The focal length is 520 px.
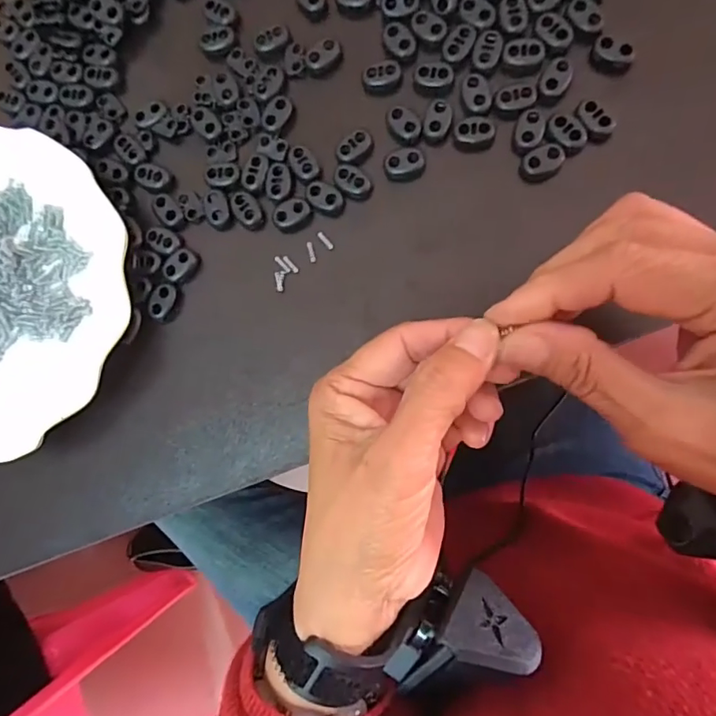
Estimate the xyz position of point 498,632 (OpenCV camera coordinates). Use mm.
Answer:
(54, 104, 192)

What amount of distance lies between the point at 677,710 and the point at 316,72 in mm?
332

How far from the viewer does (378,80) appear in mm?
285

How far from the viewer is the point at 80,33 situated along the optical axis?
315mm

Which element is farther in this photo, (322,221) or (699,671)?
(322,221)

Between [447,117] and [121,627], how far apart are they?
0.90 meters

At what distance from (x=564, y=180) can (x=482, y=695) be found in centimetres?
24.7

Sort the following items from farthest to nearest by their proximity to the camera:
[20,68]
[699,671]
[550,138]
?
[20,68]
[550,138]
[699,671]

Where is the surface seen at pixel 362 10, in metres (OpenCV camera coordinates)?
(0.003, -0.193, 0.293)

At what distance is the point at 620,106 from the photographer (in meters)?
0.27

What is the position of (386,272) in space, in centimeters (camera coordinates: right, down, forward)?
(1.6, -4.5, 27.7)

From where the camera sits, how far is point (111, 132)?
30.9 centimetres

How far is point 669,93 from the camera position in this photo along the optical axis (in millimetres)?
267

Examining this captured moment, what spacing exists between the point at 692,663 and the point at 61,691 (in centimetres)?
78.9

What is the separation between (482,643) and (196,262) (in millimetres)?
237

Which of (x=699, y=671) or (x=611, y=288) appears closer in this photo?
(x=611, y=288)

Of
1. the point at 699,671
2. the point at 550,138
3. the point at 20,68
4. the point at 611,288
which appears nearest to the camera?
the point at 611,288

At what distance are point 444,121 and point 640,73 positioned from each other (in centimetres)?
10.4

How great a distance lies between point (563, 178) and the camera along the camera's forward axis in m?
0.27

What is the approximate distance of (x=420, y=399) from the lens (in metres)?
0.17

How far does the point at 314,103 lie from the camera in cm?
30.0

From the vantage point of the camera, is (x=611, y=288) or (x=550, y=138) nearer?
(x=611, y=288)

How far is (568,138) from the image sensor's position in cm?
26.2
